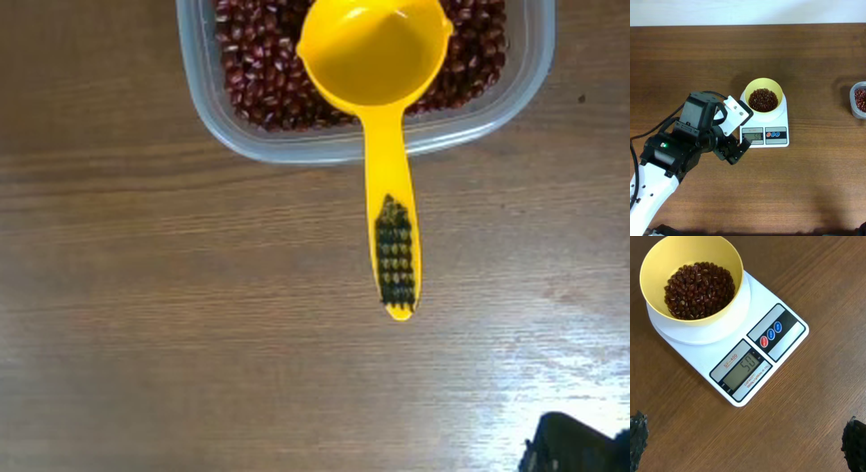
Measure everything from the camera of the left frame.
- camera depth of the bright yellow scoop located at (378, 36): 11in
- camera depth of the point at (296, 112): 12in
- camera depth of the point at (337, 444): 15in
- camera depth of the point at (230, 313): 14in
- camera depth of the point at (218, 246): 14in
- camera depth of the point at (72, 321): 15in
